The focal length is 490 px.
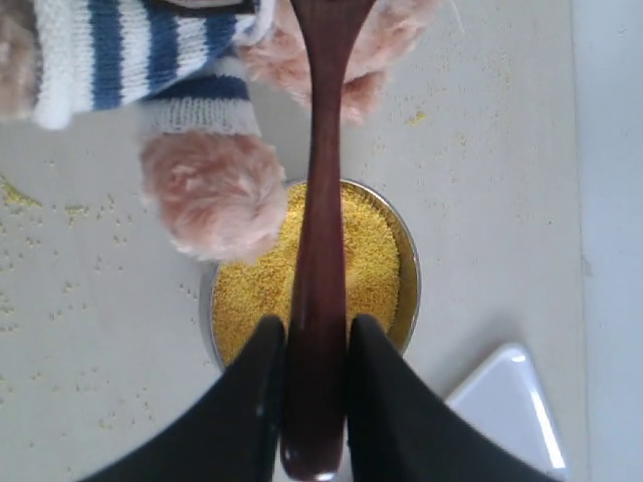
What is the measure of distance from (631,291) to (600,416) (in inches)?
5.84

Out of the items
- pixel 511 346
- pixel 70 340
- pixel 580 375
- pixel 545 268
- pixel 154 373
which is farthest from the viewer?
pixel 580 375

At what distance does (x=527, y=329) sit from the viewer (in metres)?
0.483

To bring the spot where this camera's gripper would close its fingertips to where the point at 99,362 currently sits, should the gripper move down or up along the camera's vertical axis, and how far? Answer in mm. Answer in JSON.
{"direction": "down", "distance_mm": 50}

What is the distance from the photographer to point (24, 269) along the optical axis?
0.265 metres

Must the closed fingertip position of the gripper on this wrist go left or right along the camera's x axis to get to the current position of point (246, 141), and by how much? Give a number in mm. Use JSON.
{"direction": "left", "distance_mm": 26}

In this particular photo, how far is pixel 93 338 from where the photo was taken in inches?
11.21

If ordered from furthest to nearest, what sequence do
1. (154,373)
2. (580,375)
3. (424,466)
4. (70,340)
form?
(580,375), (154,373), (70,340), (424,466)

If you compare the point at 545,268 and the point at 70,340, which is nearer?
the point at 70,340

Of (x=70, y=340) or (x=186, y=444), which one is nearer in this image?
(x=186, y=444)

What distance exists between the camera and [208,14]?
0.158 meters

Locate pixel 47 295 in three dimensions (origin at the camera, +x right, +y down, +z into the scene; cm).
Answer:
(-14.7, 4.1, 27.1)

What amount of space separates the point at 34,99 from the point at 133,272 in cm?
16.5

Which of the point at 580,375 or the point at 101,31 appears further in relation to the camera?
the point at 580,375

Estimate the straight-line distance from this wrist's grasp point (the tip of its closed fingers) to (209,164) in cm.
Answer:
7.7

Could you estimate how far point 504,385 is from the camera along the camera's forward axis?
1.531 ft

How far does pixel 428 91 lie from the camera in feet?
1.327

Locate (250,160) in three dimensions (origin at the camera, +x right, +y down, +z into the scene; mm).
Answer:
(-24, -21, 171)

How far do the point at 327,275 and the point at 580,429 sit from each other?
0.557 metres

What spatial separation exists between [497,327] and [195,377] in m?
0.283

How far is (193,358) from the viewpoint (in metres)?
0.315

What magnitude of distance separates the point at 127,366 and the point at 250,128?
0.184 meters

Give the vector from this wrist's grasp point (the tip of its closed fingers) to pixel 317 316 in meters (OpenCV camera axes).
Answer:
(0.000, -0.012, -0.017)

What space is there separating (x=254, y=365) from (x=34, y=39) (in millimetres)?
106

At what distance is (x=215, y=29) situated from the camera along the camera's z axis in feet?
0.527

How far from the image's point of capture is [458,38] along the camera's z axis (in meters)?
0.420

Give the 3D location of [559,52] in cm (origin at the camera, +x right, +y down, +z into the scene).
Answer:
(23.5, -16.4, 49.0)
